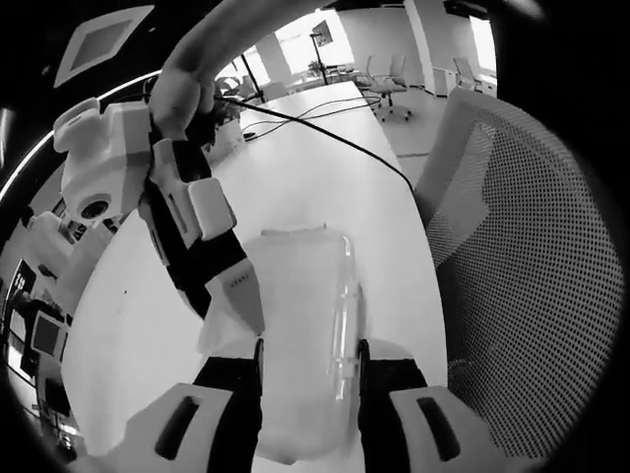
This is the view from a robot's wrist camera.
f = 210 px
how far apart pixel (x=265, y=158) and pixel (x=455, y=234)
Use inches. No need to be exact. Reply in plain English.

Roughly 19 in in a straight line.

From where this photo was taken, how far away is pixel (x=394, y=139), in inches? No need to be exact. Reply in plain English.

79 in from the camera.

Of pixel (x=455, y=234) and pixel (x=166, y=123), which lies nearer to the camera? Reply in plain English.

It's pixel (x=166, y=123).

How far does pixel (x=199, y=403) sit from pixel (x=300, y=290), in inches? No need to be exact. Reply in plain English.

Close to 7 in.

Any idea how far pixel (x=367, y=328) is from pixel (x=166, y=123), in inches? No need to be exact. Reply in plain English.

9 in

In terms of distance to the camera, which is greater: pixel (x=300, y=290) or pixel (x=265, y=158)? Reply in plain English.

Pixel (x=265, y=158) is the more distant one.

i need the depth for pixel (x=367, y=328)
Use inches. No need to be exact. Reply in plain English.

Around 7 in.

